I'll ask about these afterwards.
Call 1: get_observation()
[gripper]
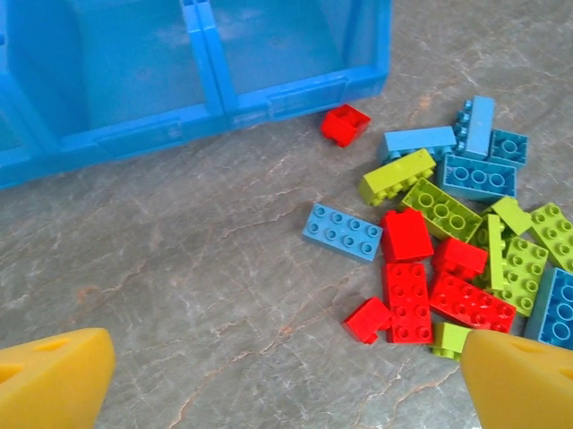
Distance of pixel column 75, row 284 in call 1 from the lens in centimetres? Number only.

31.2

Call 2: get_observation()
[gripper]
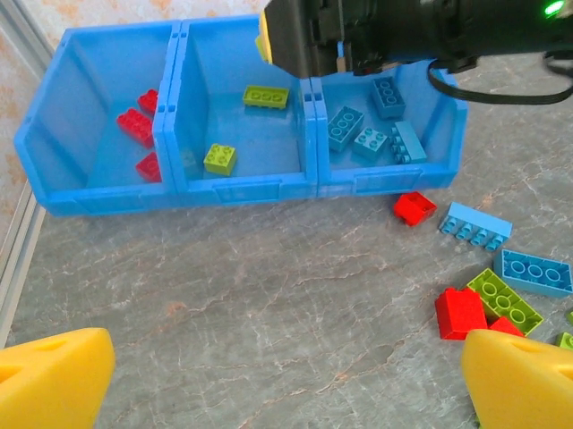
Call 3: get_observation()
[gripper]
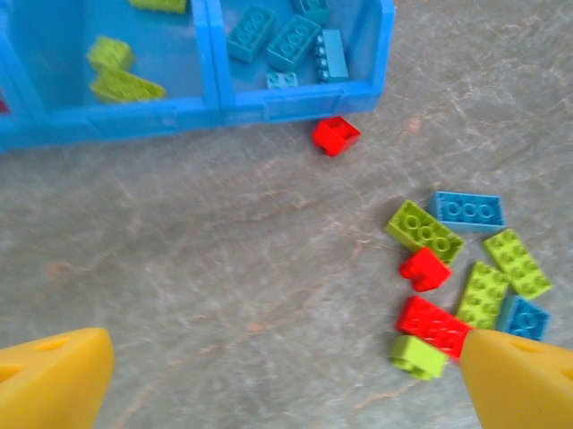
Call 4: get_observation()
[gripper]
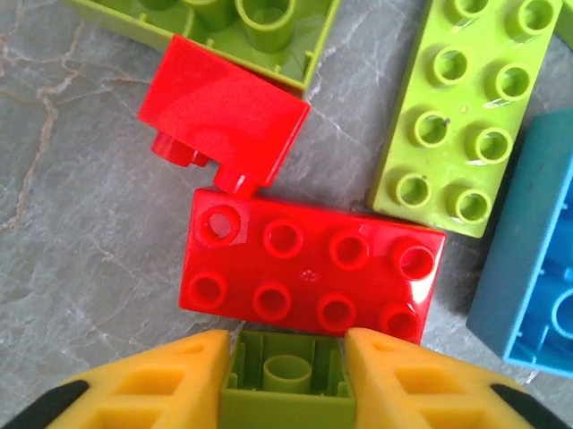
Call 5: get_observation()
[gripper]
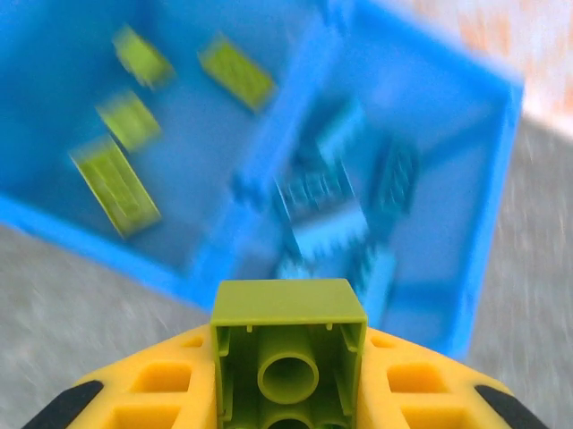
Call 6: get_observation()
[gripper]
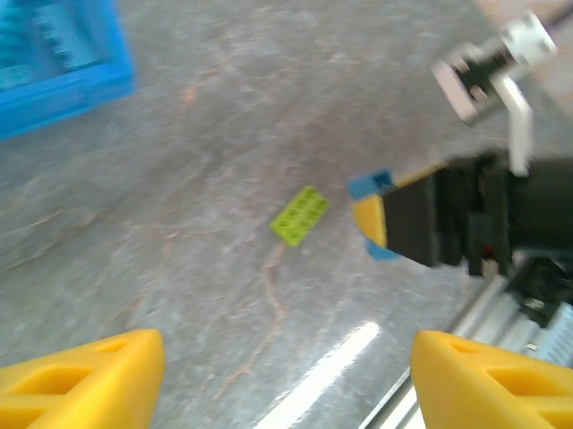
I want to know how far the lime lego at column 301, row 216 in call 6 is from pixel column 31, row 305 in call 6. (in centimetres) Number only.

23.6

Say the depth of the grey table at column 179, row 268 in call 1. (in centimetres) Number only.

31.5

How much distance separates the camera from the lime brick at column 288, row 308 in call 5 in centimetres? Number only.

7.0

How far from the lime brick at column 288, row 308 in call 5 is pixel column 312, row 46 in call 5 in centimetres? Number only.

19.6

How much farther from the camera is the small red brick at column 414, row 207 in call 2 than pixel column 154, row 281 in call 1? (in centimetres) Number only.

6.8

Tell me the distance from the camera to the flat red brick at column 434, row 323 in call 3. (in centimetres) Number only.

29.4

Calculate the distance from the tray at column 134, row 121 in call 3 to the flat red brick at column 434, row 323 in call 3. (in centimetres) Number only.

31.2

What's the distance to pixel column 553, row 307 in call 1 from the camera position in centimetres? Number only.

28.0

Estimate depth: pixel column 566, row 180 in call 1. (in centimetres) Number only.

33.8

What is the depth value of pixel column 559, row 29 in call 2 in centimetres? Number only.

15.4

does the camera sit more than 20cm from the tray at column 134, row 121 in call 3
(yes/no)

Yes.

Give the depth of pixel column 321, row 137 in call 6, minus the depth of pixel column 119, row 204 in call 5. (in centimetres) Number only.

14.9

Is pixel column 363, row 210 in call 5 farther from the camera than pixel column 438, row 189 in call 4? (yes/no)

Yes.

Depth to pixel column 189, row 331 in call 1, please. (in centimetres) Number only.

29.7

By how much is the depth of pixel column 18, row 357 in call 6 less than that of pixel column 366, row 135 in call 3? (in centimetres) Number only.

12.4

